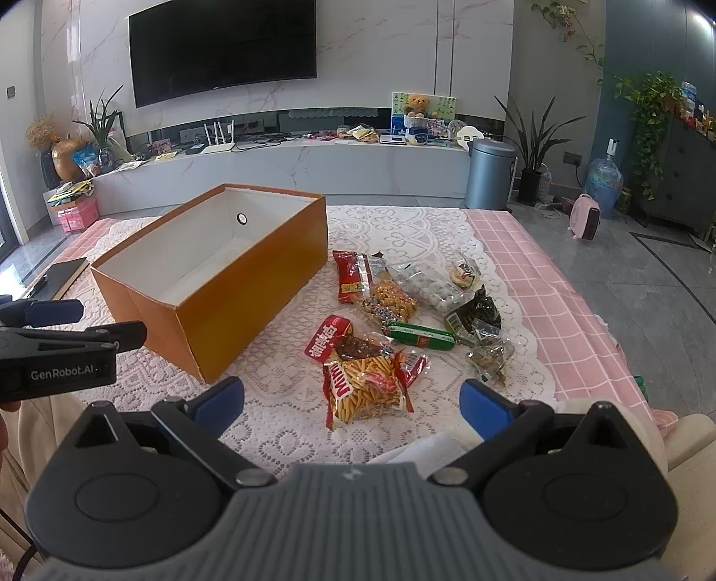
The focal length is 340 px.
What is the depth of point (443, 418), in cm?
32.4
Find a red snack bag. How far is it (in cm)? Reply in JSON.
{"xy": [359, 269], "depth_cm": 49.3}
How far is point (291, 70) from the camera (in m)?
1.523
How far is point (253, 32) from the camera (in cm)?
134.5
